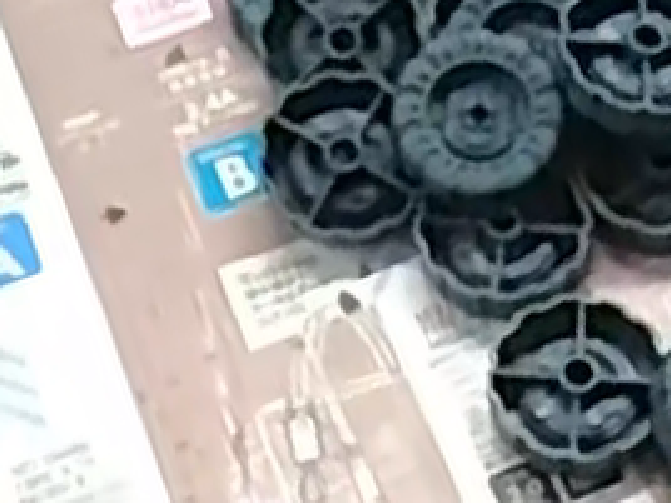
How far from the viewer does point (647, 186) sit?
40.9 cm

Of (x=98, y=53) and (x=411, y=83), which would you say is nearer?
(x=411, y=83)

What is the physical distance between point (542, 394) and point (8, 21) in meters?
0.178

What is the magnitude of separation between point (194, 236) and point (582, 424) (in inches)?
4.16

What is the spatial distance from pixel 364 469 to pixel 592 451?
0.050 m

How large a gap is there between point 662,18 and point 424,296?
0.275 ft

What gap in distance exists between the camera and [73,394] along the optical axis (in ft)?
1.340

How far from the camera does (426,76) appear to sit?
0.406 m

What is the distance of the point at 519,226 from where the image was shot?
0.407 meters

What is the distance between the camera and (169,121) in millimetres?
448

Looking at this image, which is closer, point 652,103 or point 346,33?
point 652,103

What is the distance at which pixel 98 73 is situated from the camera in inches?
18.04

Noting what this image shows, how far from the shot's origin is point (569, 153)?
0.411 m

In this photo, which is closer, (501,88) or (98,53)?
(501,88)

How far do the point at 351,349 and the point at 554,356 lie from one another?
0.048 m

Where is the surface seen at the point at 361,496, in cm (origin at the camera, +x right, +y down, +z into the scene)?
(0.6, 5.3, 38.7)

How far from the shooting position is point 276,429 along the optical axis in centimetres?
39.8

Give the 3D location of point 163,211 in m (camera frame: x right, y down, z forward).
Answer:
(-0.041, -0.010, 0.433)

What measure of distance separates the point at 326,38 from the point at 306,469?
4.22 inches

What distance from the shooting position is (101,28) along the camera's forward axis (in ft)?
1.526

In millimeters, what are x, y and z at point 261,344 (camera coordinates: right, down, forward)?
(-17, 21, 411)
